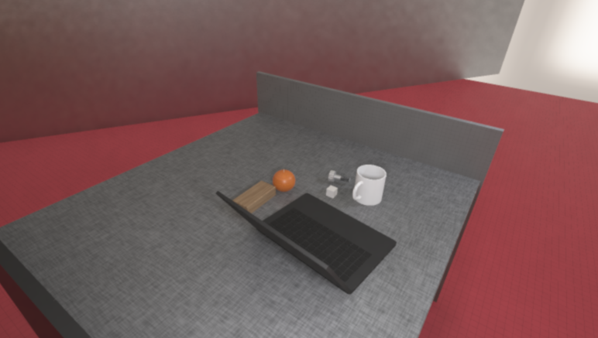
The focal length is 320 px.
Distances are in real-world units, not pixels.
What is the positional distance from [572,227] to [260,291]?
209.4 cm

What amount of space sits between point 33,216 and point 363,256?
89.4 cm

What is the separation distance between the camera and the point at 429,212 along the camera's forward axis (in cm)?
94.7

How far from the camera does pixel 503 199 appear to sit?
6.921 feet

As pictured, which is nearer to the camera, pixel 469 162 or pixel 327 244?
pixel 327 244

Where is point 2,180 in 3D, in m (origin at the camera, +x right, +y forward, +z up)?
(-1.957, 2.188, -0.078)

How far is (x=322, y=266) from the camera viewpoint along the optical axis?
54.7cm

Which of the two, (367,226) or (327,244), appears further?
(367,226)

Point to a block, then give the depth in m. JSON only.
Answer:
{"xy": [256, 196], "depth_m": 0.941}

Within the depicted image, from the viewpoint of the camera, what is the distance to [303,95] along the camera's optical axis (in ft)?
4.541

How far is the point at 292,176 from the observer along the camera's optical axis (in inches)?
39.23

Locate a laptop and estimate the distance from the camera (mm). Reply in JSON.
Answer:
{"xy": [324, 239], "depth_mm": 825}

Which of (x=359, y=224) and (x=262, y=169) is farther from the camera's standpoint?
(x=262, y=169)

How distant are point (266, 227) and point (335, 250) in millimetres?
242

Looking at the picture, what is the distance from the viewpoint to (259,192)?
0.961m

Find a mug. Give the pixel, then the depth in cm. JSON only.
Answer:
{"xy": [369, 187], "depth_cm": 93.7}

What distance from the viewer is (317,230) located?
853 mm

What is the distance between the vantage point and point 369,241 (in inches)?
32.37

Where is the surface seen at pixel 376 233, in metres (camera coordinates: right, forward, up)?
(0.204, 0.847, -0.172)

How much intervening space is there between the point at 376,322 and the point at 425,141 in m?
0.718
